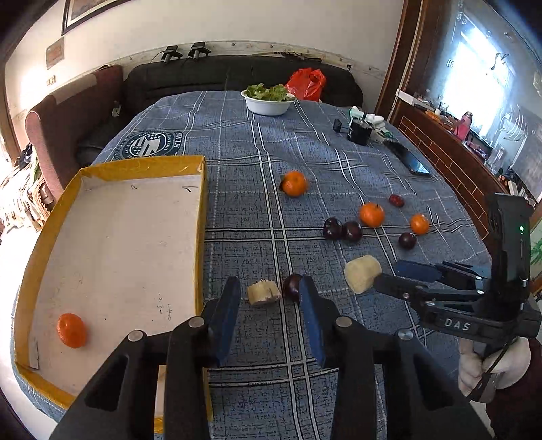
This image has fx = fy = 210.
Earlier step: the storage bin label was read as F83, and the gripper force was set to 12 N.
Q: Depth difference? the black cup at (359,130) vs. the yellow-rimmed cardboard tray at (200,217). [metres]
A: 0.232 meters, approximately.
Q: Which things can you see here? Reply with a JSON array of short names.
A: ["white panel with yellow frame", "orange round fruits", "dark round fruits", "pale chunks", "white bowl with greens", "red bag", "dark flat phone-like object", "black device", "patterned cloth"]
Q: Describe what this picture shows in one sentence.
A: Small orange, dark and pale food-like items are scattered on a cloth-covered surface beside a white panel with a yellow frame, with dark gripper fingers at the bottom and a black device held at the right.
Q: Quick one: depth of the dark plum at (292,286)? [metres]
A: Depth: 0.191 meters.
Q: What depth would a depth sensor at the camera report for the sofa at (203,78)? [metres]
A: Somewhere near 1.127 meters.
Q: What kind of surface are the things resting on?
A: They are on a dark blue-grey cloth with a pattern of thin lines.
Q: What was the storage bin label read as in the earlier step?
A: The storage bin label was read as F83.
